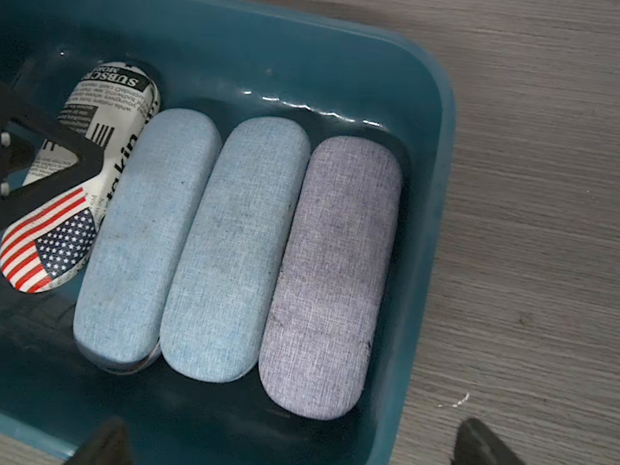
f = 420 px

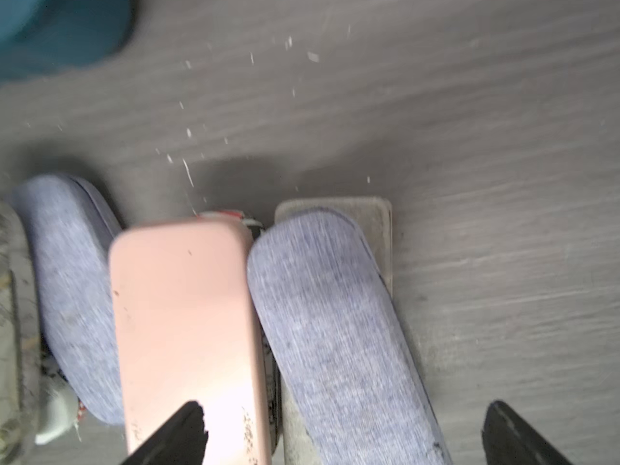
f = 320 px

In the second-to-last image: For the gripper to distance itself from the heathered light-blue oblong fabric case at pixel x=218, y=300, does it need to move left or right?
Right.
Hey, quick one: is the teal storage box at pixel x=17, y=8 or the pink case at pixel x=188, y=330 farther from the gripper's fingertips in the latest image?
The teal storage box.
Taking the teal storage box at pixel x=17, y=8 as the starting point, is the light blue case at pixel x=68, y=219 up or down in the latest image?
Down.
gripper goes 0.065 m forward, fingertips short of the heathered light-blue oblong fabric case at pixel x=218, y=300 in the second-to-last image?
Yep.
